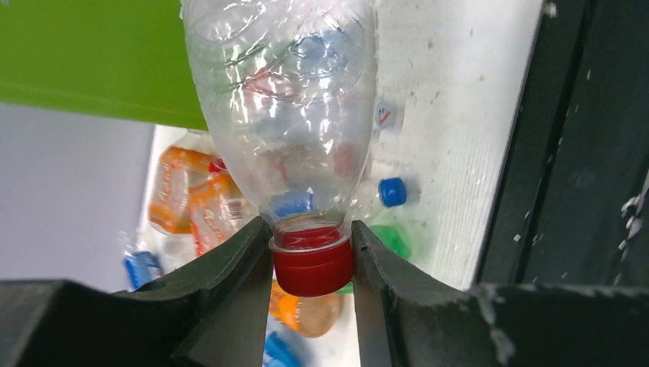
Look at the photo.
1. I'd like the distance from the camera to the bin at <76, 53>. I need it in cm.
32.8cm
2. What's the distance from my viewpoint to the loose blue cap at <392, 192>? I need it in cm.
33.9cm
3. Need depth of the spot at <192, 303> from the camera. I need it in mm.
62mm
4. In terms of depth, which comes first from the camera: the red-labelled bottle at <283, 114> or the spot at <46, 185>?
The red-labelled bottle at <283, 114>
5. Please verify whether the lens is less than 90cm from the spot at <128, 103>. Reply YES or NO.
YES
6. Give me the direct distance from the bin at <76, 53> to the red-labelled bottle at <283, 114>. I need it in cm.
32.1cm
